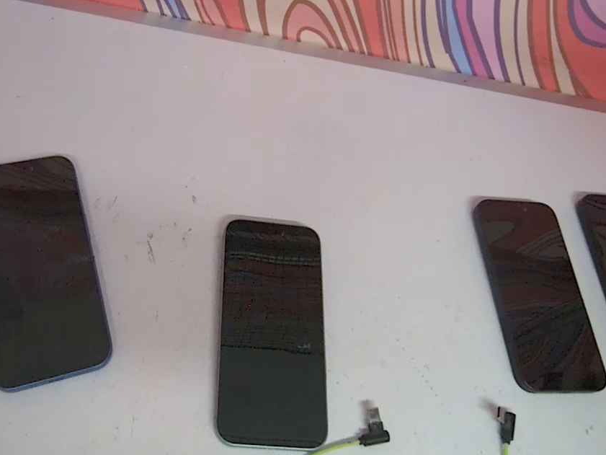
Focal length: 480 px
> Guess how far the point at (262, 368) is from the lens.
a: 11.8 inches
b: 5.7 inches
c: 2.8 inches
a: 11.8 inches
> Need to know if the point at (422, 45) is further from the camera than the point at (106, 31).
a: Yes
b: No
a: Yes
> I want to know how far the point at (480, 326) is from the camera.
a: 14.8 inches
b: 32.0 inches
a: 14.8 inches
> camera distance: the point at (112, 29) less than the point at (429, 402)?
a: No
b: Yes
a: No
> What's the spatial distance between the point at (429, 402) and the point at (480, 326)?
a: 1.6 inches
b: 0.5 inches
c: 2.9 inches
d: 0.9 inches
c: 2.9 inches
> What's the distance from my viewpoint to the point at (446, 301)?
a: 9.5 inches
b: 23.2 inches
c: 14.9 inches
c: 14.9 inches
